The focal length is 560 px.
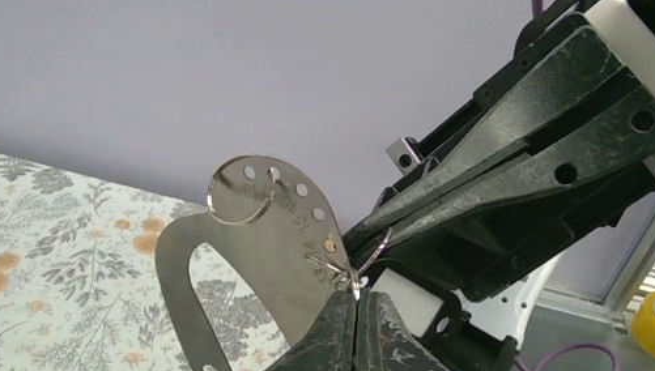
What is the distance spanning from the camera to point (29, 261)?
2.230 ft

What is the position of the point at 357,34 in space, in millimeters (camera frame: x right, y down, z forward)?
(38, -179, 689)

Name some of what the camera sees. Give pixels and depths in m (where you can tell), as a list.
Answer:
- flat perforated metal plate [254,260]: 0.171 m
- keyring [378,250]

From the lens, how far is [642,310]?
728 millimetres

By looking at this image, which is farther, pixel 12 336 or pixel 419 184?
pixel 12 336

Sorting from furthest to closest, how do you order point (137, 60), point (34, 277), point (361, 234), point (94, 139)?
1. point (94, 139)
2. point (137, 60)
3. point (34, 277)
4. point (361, 234)

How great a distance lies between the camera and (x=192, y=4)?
716mm

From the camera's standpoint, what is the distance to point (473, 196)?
0.579 ft

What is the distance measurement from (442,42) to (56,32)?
49.6 centimetres

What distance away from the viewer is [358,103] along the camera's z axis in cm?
73.0

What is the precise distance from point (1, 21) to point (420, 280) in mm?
776

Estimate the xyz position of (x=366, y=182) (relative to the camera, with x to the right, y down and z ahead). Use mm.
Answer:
(56, -3, 782)

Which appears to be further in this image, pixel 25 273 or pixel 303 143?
pixel 303 143

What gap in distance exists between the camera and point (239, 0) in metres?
0.70

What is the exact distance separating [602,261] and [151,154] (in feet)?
2.16

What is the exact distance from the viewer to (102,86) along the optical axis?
797 millimetres

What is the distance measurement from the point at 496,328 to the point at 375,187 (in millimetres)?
340

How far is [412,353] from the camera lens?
94 millimetres
